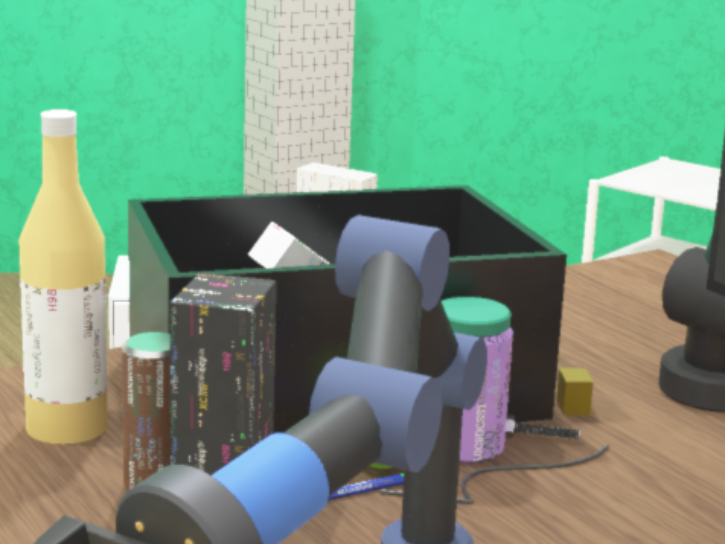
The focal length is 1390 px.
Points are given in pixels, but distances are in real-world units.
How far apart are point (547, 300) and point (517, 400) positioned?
10.3cm

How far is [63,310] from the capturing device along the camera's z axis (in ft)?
4.04

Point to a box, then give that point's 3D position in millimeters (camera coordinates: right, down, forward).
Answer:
(221, 369), at (-110, 76, 1085)

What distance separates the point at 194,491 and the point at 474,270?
67.8cm

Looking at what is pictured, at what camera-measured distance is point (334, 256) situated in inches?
59.80

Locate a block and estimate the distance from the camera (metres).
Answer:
[574,392], 1.373 metres

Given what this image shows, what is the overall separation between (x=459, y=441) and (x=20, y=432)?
1.538 ft

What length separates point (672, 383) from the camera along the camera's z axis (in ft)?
4.66

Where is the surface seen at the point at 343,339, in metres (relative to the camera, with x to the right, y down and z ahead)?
(-0.018, 0.062, 1.275)

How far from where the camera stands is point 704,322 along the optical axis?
1395mm

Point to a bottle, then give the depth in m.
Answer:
[63,299], 1.228 m

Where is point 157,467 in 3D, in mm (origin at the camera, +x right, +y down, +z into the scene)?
(-173, 164, 1166)

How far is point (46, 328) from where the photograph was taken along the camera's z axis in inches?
48.69

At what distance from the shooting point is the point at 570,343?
1.57 metres

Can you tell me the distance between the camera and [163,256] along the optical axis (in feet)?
4.14

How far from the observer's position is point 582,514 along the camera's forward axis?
1.19 m
